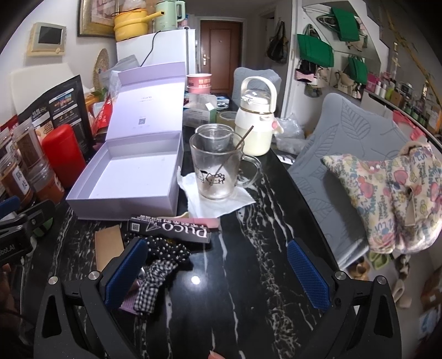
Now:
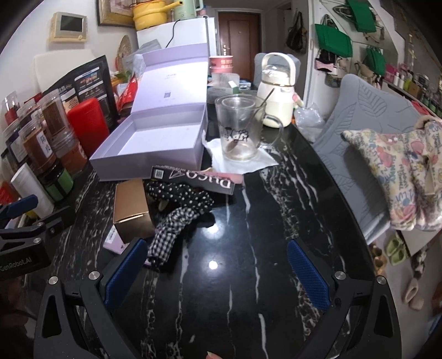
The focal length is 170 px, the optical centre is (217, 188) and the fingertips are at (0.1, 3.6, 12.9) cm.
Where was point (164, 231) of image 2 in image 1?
[147, 287]
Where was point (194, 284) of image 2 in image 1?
[180, 329]
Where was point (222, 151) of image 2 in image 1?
[198, 190]
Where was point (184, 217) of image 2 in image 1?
[163, 272]
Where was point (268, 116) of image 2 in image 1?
[246, 156]
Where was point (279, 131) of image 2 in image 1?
[258, 165]
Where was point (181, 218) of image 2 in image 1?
[161, 273]
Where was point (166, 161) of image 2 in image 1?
[142, 207]
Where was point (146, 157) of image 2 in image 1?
[120, 202]
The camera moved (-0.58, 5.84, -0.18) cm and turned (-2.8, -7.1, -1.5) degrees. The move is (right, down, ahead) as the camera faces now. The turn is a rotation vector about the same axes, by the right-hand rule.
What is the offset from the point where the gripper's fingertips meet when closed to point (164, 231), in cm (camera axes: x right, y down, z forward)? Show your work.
Same point in image 1: (147, 287)
Lens distortion: too large to triangulate
Depth by eye ≈ 17.9 cm
Right of the camera ≈ -5.8 cm
Down from the camera ≈ 4.8 cm
From the fingertips = (right, down, depth) - fingertips = (-5.8, 4.8, 17.9) - (0.1, 3.6, 12.9) = (-5.9, 1.2, 5.0) cm
Between the fingers? no
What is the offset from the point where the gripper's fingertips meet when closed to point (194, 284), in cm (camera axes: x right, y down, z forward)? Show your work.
Same point in image 1: (180, 329)
Lens distortion: too large to triangulate
Depth by eye ≈ 16.9 cm
Right of the camera ≈ -2.5 cm
Down from the camera ≈ 10.8 cm
From the fingertips = (right, down, depth) - fingertips = (-2.5, 10.8, 16.9) - (0.1, 3.6, 12.9) = (-2.6, 7.2, 4.0) cm
Between the fingers? no
